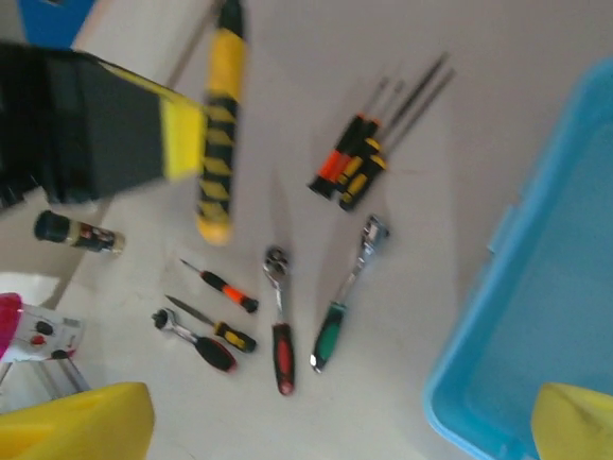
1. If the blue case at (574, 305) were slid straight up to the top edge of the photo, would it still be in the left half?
No.
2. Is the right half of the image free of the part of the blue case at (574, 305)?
No.
